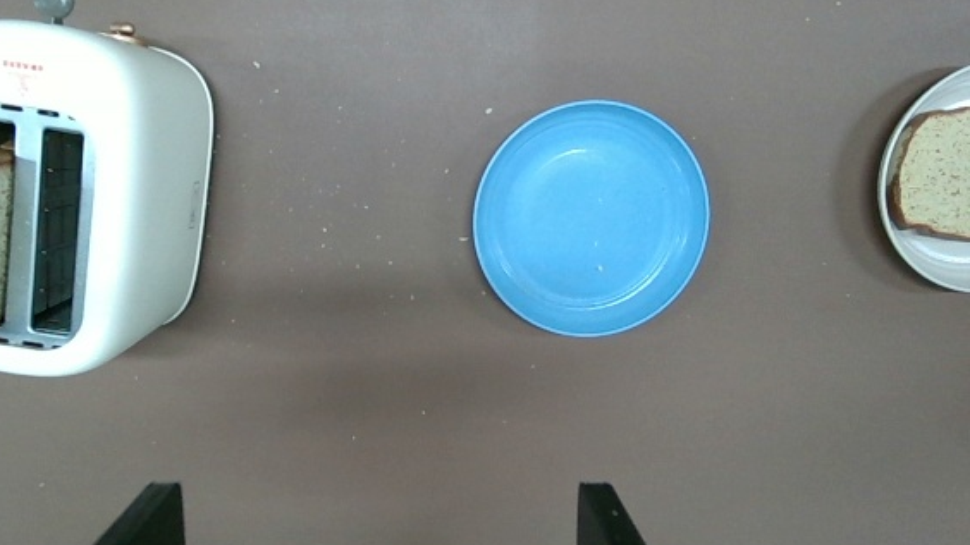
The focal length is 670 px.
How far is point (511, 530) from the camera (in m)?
0.624
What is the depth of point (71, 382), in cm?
59.1
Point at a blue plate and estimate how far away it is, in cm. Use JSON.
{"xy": [594, 202], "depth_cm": 56.9}
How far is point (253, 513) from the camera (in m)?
0.615
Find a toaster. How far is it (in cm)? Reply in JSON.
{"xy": [104, 116], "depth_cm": 39.9}
